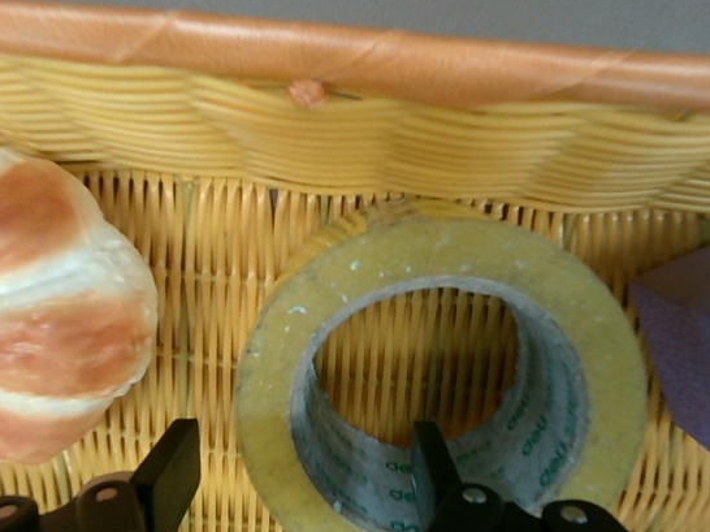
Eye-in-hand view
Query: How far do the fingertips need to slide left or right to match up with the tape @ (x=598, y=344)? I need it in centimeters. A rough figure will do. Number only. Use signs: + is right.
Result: 8
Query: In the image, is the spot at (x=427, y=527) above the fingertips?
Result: no
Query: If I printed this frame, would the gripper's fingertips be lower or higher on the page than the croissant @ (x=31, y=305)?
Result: lower
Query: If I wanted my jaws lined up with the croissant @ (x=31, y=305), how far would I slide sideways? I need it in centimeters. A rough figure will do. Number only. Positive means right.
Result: -7
